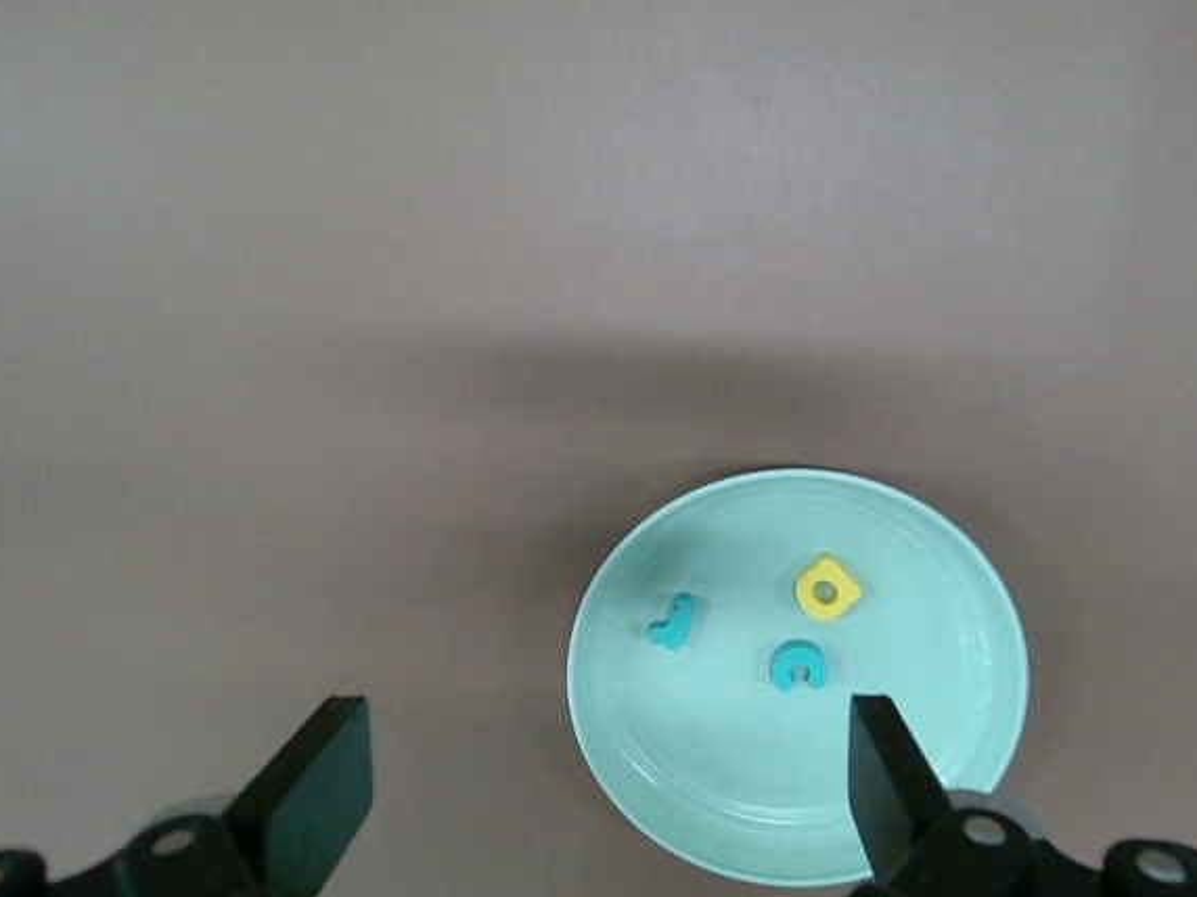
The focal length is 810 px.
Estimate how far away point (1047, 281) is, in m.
0.334
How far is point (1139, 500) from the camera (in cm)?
34.9
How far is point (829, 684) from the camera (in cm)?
36.9
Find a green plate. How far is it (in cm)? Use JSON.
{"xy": [725, 764], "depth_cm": 37.9}
